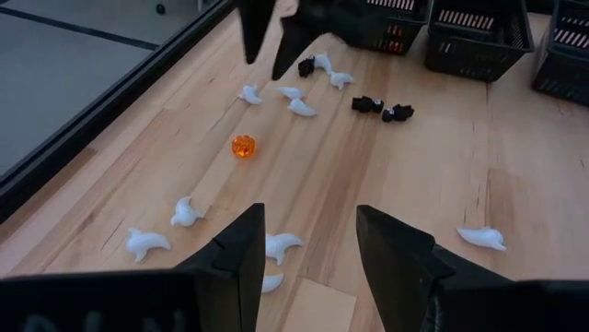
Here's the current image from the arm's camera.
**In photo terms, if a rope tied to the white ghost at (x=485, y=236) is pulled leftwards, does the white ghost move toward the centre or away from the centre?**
toward the centre

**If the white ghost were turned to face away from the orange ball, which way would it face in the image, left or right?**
right

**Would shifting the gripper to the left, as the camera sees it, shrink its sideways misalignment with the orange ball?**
yes

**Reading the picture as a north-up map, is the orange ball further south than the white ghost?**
no

